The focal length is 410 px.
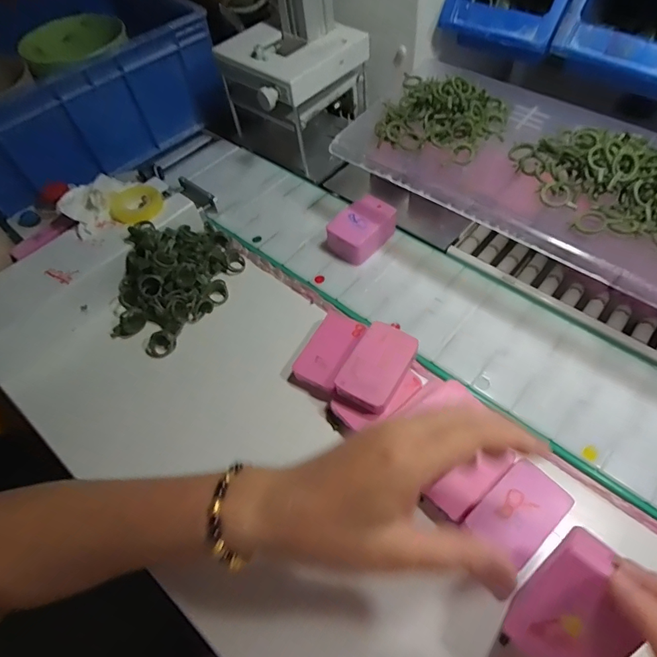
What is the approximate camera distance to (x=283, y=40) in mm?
513

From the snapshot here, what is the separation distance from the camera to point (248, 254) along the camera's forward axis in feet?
1.527

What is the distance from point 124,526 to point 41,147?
0.435 meters

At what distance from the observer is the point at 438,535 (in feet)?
0.636

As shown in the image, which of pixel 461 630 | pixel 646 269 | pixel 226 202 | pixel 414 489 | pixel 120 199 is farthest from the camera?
pixel 226 202

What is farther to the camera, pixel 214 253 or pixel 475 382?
pixel 214 253

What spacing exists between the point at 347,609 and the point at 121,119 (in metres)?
0.577

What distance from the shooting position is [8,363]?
1.291ft

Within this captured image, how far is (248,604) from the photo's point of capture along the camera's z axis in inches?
11.16

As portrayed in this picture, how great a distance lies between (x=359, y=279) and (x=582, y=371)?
0.728 feet

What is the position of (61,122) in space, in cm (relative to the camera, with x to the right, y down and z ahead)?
(-28.8, -22.2, 48.8)

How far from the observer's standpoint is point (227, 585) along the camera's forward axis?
284mm

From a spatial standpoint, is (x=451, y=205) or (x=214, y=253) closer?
(x=451, y=205)

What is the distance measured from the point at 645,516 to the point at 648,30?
45.2 centimetres

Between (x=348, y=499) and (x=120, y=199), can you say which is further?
(x=120, y=199)

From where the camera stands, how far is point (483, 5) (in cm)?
43.1

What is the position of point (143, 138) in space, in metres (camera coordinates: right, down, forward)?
(-0.236, -0.243, 0.568)

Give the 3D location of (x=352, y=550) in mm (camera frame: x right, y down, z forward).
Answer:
(12, 106, 191)

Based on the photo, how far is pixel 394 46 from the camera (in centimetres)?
49.6

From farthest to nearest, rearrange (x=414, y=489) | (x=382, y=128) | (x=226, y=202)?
(x=226, y=202)
(x=382, y=128)
(x=414, y=489)

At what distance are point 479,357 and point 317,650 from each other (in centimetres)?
25.7

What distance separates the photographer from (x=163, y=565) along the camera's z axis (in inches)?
10.71

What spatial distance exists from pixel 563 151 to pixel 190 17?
0.463m
